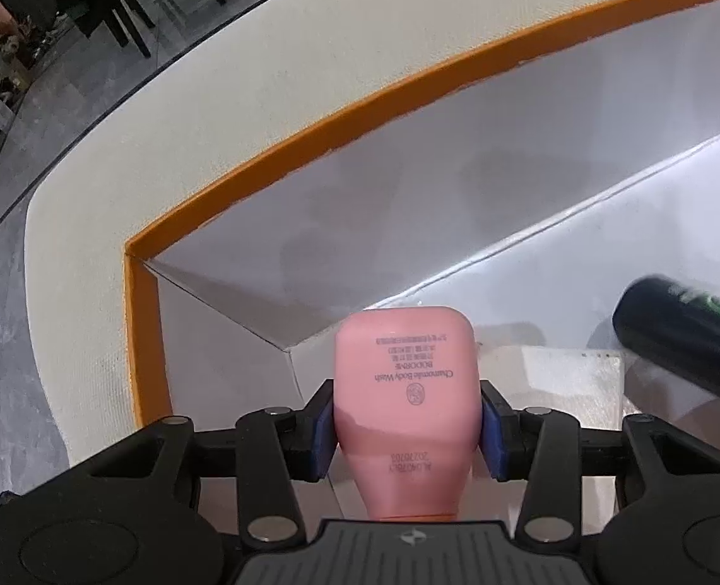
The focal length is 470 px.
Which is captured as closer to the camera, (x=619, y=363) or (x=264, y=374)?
(x=619, y=363)

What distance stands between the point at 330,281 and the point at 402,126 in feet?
0.26

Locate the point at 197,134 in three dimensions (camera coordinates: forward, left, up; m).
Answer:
(0.280, 0.107, 0.100)

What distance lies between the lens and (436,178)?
166mm

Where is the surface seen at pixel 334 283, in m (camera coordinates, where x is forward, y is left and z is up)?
(0.203, 0.011, 0.004)

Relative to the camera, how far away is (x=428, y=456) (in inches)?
4.63

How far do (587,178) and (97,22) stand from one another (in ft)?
6.74

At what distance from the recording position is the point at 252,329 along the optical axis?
0.21 metres

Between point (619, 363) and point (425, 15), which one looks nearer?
point (619, 363)

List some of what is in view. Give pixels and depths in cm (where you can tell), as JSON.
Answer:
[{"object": "orange-rimmed white box", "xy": [349, 115]}, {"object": "pink body-wash bottle", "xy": [406, 370], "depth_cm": 12.3}]

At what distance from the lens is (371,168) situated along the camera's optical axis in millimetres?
153

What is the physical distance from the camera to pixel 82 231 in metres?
0.30

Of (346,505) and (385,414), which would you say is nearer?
(385,414)

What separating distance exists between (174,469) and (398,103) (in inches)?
4.47

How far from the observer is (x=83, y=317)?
286 millimetres

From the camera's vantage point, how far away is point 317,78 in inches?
10.32

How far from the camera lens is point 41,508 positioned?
0.196 ft

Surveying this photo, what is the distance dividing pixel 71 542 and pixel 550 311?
0.653ft
